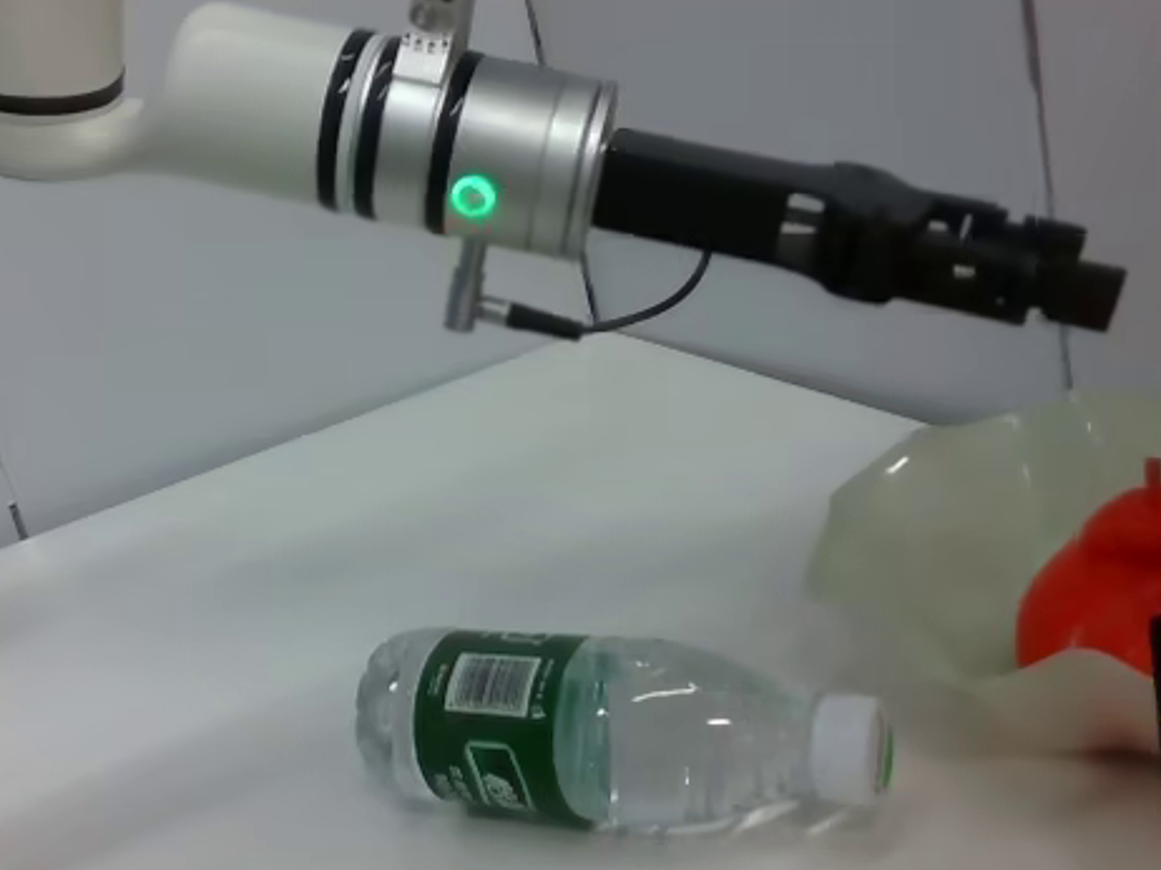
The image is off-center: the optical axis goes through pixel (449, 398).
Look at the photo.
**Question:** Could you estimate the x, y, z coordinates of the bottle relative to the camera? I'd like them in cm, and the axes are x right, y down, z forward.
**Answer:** 5.0, 10.6, 48.5

